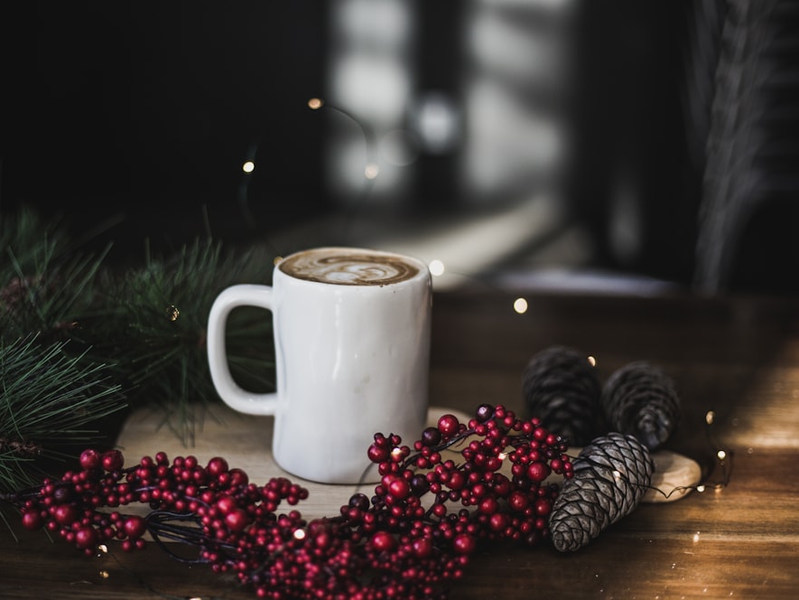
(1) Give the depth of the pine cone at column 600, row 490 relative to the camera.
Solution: ~60cm
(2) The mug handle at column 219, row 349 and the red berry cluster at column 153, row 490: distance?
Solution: ~10cm
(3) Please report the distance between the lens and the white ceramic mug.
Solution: ~62cm
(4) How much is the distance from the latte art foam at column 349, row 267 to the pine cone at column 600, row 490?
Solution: ~16cm
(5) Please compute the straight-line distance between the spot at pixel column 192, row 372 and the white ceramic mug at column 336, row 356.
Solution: ~13cm
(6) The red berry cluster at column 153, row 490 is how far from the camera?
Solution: ~58cm
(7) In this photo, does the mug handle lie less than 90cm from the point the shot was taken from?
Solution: yes
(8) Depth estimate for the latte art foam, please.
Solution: ~66cm
